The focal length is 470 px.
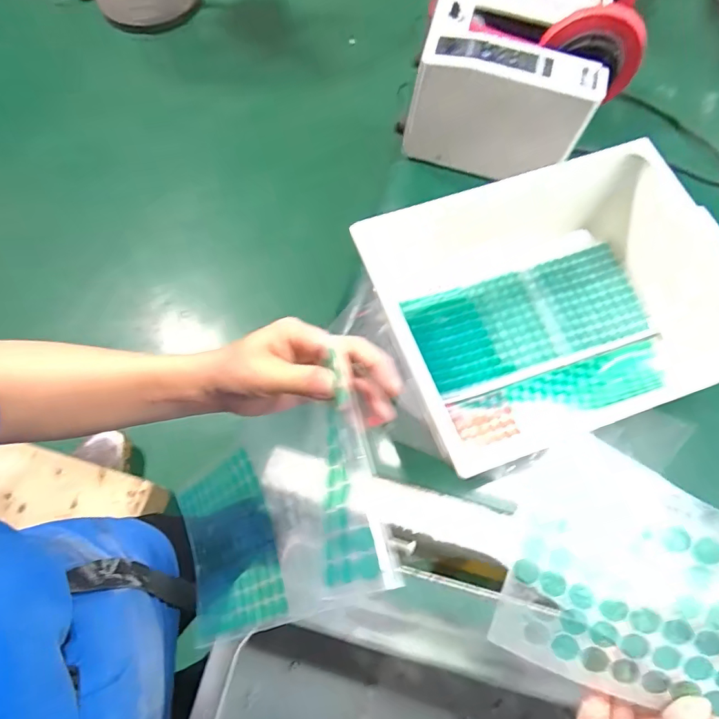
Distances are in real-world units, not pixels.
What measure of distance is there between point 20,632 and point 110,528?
272 mm

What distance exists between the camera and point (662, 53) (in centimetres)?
87.6

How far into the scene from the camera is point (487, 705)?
0.427 m

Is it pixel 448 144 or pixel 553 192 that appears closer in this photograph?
pixel 553 192

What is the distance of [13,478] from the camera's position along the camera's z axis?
105.4cm

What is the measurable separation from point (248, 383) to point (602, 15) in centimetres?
58.3

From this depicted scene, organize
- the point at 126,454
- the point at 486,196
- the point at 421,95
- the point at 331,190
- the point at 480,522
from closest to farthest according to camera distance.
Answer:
the point at 480,522 < the point at 486,196 < the point at 421,95 < the point at 126,454 < the point at 331,190

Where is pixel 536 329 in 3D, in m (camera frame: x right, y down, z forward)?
(0.213, -0.033, 0.573)

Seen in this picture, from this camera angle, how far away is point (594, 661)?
0.250 metres

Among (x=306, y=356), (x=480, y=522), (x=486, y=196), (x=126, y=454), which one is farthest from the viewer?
(x=126, y=454)

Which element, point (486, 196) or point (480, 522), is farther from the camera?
point (486, 196)

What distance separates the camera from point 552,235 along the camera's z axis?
2.056 feet

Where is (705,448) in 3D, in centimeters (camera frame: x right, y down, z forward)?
(38.6, 10.2, 51.9)

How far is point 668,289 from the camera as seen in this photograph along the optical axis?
570 millimetres

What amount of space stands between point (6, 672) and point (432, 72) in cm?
66.1

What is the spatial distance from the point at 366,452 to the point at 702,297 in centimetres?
41.4

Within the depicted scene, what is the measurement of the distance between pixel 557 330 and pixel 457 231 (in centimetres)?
17.0

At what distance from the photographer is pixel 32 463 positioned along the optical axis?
1.090 m

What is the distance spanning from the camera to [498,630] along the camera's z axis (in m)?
0.270

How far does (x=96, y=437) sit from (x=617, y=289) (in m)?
1.224

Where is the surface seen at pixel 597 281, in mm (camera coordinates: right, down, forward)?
(299, -94, 602)

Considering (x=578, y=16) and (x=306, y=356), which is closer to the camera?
(x=306, y=356)

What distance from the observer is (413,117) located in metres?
0.640
